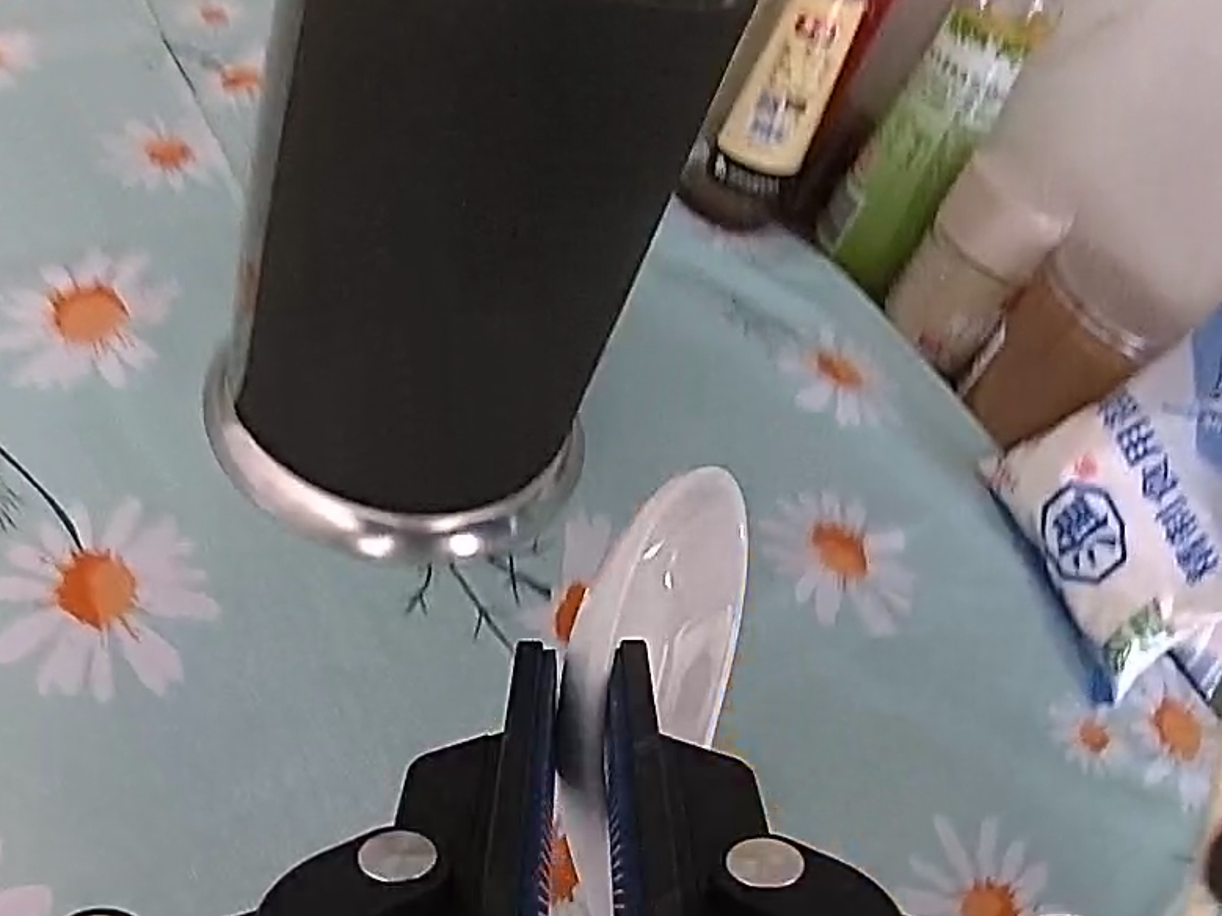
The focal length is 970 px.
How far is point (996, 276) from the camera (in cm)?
37.6
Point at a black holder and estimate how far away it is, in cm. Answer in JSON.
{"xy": [474, 232], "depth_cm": 20.0}
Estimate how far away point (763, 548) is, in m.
0.313
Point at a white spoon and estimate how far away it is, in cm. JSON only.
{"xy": [686, 577], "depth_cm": 14.9}
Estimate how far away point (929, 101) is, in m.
0.390
